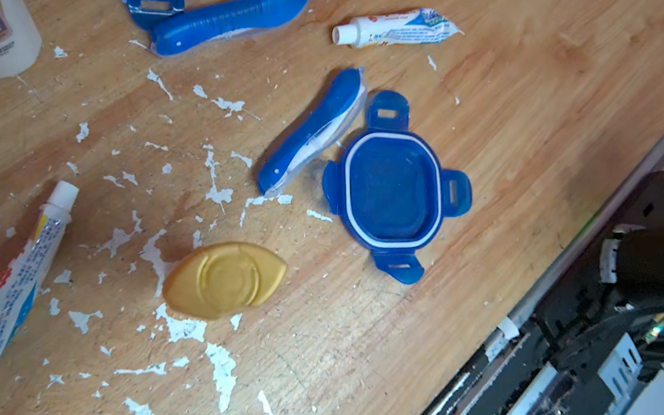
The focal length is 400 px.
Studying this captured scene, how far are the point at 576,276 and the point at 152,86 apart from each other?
0.35 meters

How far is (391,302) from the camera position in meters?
0.28

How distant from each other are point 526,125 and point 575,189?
0.224ft

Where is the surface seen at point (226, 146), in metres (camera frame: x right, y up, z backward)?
(-0.068, 0.036, -0.252)

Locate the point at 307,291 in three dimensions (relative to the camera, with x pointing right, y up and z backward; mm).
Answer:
(-16, -52, -259)

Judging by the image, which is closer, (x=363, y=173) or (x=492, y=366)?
(x=363, y=173)

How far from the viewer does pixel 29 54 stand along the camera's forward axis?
204 millimetres

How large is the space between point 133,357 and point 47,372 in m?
0.04

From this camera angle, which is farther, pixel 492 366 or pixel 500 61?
pixel 500 61

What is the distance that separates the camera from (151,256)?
223mm

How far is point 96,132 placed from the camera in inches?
8.70

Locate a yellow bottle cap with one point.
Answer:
(225, 279)

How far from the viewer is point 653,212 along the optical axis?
39.5 centimetres

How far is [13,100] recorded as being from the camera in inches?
8.11

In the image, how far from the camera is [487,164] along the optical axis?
334 mm

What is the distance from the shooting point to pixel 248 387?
0.23m

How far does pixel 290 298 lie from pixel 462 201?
14.8 cm

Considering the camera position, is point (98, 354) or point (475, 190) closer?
point (98, 354)
